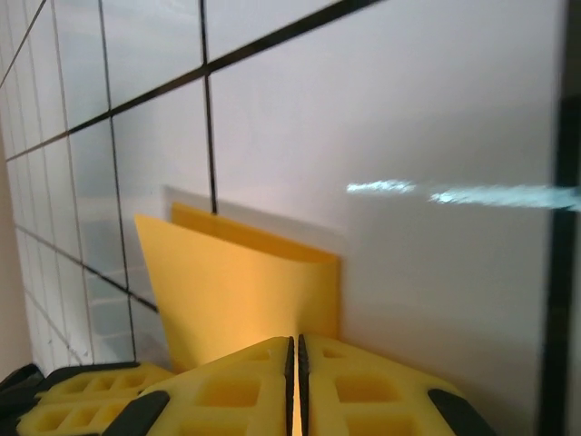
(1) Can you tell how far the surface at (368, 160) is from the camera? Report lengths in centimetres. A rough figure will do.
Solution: The surface at (368, 160) sits about 8cm away.
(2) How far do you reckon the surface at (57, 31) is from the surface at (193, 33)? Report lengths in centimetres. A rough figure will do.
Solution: 20cm
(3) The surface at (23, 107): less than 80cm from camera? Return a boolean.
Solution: True
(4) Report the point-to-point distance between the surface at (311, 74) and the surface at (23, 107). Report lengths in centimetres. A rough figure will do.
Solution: It's about 43cm.
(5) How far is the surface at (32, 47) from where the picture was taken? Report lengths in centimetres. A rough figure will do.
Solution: Somewhere near 32cm.
